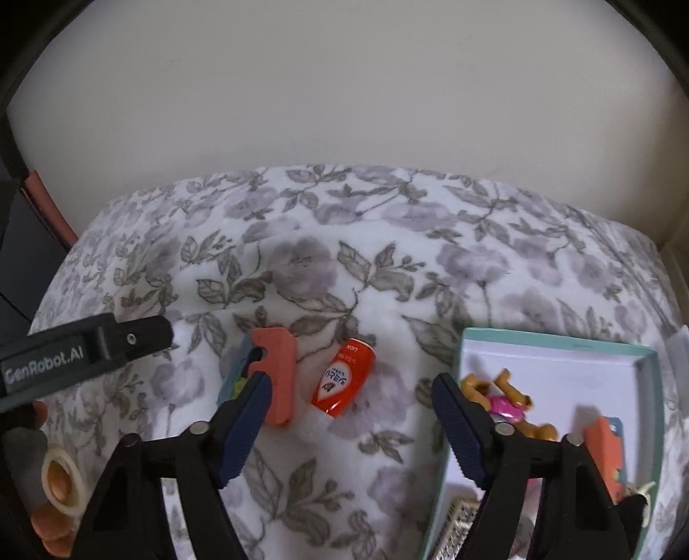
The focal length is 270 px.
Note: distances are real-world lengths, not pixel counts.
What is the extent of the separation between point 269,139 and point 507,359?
41.4cm

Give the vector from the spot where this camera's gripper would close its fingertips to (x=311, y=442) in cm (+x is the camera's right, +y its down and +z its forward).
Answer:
(-2.6, 5.7, 3.1)

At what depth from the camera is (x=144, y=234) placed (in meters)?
0.324

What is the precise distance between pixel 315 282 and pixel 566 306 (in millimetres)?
237

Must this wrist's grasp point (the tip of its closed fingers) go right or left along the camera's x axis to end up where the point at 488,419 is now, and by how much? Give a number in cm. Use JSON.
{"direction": "right", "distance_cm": 4.7}

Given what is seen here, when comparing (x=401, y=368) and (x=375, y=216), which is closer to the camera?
(x=401, y=368)

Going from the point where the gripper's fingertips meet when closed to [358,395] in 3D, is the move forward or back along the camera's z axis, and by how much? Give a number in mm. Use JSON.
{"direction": "forward", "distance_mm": 46}

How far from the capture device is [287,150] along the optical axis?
1.140 ft

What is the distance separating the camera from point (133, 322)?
0.099 metres

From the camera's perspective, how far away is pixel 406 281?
0.714 ft

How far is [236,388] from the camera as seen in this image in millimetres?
169

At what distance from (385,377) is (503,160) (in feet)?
1.059

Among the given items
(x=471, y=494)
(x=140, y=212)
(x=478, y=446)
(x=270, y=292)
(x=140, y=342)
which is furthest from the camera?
(x=140, y=212)

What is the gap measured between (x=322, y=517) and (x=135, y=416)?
0.193 meters

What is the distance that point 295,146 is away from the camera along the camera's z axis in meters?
0.341

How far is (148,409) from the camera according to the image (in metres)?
0.178

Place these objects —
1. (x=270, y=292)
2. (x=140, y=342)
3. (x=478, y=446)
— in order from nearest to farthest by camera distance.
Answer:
(x=478, y=446), (x=140, y=342), (x=270, y=292)

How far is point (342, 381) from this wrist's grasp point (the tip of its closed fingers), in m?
0.036

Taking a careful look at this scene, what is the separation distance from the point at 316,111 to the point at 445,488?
427 mm

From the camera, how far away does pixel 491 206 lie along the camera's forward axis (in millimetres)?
261

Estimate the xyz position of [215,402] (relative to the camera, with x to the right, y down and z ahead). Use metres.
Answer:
(-0.106, 0.078, 0.180)

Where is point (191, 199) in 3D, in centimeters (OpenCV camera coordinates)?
(-25.5, -16.8, 35.0)

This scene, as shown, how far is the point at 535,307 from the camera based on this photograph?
0.626 ft

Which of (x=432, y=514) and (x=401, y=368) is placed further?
(x=401, y=368)

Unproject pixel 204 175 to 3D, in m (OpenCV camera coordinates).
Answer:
(-0.265, -0.235, 0.393)

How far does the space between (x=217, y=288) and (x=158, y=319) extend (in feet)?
0.410

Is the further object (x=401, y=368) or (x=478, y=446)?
(x=401, y=368)
